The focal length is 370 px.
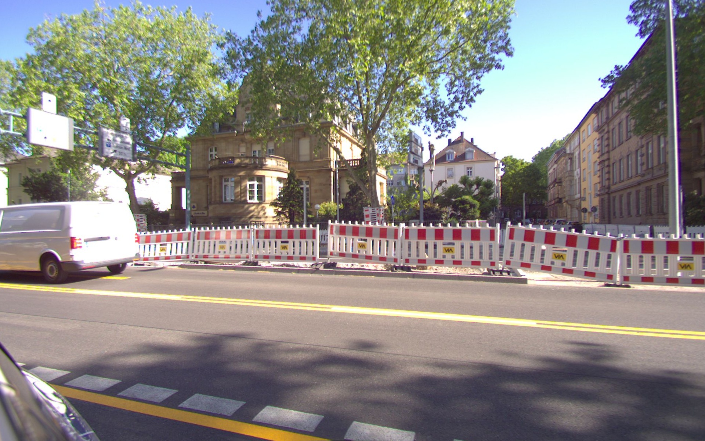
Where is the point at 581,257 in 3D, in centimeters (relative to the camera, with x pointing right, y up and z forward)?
(1114, -176, 1741)

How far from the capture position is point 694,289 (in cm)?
718

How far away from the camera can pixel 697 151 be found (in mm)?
24667

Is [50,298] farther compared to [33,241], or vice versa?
[33,241]

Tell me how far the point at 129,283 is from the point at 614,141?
46829 millimetres

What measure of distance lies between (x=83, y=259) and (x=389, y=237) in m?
7.13

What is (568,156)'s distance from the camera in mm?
60516

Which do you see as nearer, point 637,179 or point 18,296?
point 18,296

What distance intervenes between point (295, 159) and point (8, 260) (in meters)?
27.8

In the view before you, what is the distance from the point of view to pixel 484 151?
6320 centimetres

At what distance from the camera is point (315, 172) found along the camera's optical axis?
3513 centimetres

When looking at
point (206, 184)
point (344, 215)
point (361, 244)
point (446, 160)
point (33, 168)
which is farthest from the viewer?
point (446, 160)

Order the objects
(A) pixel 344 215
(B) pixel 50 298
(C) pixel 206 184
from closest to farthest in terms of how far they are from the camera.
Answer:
1. (B) pixel 50 298
2. (A) pixel 344 215
3. (C) pixel 206 184

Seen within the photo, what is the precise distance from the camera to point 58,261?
341 inches

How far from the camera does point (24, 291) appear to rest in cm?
792

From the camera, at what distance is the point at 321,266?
1227 centimetres

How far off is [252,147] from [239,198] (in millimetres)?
7456

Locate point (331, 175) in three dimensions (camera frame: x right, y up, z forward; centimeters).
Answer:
(-147, 406, 3486)

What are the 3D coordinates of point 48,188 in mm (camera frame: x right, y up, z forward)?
(-29935, 3026, 36711)

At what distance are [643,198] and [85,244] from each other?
37.6 meters

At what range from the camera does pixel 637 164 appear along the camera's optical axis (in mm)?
32562

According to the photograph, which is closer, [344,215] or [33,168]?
[344,215]

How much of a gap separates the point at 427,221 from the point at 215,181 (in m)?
19.5
